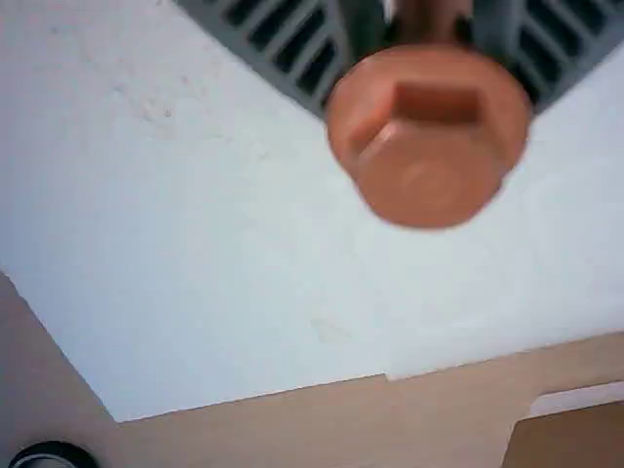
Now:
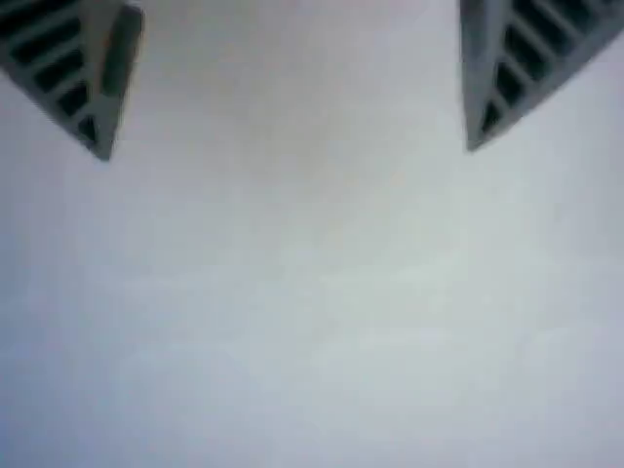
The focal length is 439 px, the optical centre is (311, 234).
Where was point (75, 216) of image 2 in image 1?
out of view
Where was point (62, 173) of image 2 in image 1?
out of view
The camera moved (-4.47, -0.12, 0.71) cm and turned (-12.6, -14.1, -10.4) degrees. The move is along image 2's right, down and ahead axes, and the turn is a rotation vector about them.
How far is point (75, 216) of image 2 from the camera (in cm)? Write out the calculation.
Match in image 1: out of view, so can't triangulate
Estimated depth: about 26.5 cm
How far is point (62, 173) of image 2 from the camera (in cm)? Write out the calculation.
Match in image 1: out of view, so can't triangulate
Estimated depth: about 26.8 cm
